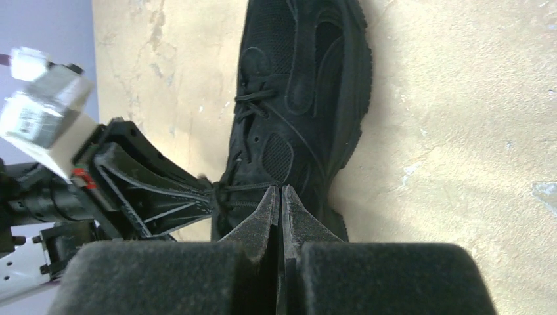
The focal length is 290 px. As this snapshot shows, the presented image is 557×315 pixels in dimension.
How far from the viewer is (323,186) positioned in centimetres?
18.6

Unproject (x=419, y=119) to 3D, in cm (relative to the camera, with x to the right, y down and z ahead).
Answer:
(9.0, -2.8, 18.8)

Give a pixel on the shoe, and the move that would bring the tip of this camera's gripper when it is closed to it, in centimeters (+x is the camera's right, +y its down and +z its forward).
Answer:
(309,79), offset (1.7, -6.5, 2.1)

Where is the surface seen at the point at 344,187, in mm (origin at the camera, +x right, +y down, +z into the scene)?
(50, 20, 234)

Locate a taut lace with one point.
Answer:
[246,186]

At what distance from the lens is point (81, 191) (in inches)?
8.34

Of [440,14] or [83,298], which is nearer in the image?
[83,298]

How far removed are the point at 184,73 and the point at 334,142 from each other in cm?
26.7

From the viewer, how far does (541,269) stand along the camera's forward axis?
15.6cm

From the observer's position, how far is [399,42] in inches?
7.44

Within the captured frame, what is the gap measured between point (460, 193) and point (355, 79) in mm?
98

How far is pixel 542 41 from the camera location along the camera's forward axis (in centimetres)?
14.3

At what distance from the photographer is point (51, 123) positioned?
17.5 cm

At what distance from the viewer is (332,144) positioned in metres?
0.183

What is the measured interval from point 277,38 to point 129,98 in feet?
1.408

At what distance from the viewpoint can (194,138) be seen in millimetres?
377

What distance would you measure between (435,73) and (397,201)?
0.090m

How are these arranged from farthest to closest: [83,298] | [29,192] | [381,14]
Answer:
[29,192], [381,14], [83,298]

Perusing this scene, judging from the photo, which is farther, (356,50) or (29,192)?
(29,192)
